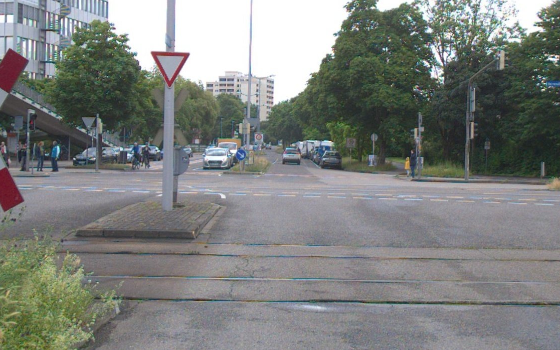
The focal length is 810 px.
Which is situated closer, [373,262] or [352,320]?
[352,320]

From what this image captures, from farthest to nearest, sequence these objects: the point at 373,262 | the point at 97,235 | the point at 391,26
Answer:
the point at 391,26 → the point at 97,235 → the point at 373,262

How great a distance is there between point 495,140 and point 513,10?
1205 centimetres

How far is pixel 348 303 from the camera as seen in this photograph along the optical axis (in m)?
8.05

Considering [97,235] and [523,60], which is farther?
[523,60]

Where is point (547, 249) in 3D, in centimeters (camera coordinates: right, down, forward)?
(437, 115, 1326)

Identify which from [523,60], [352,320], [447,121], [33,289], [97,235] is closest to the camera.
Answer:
[33,289]

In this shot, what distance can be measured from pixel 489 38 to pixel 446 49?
3.90 metres

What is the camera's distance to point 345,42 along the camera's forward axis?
219 feet

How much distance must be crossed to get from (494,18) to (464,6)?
3840mm

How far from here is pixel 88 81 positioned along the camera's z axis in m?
50.2

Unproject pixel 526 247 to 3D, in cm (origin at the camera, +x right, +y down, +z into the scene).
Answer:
(409, 114, 1351)

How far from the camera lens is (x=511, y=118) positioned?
198 ft

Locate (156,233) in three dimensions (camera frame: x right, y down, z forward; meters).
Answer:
(-2.09, 0.94, 13.66)

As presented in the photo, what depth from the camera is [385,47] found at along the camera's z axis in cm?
6668

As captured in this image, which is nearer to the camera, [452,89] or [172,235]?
[172,235]

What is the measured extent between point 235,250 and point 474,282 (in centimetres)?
388

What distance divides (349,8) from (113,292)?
6245cm

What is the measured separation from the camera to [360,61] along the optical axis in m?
64.8

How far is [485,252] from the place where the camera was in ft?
41.5

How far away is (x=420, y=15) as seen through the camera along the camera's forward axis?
218 feet

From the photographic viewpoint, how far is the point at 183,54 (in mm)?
17224

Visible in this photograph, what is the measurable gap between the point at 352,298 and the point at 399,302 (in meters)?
0.49
